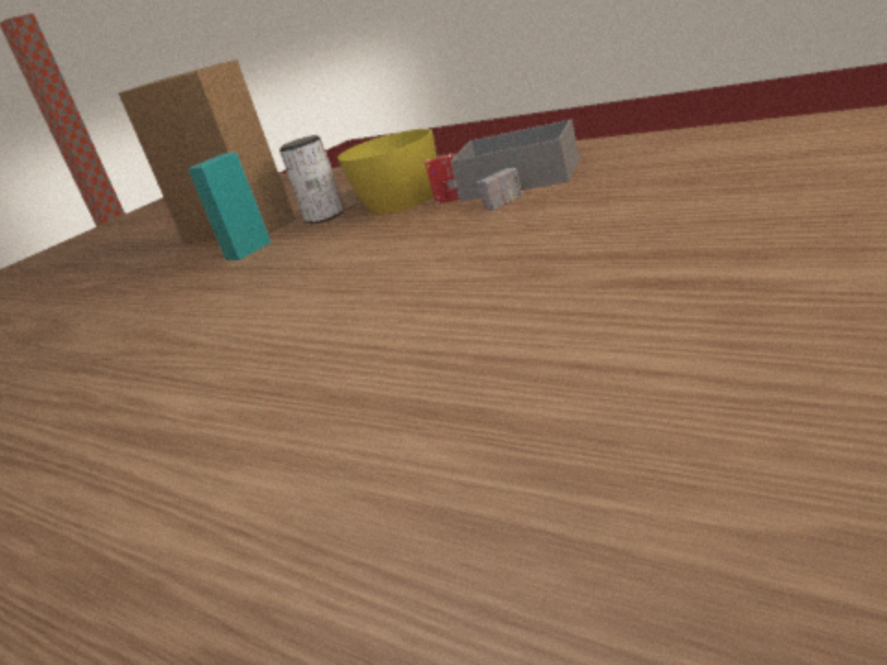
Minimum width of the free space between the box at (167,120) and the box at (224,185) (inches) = 1
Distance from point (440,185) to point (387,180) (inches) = 3
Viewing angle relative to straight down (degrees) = 66
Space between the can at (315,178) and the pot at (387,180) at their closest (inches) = 1
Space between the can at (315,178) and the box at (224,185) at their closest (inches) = 3
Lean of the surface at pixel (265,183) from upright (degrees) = 0
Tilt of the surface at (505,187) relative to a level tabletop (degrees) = 89
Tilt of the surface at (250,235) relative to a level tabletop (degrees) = 90
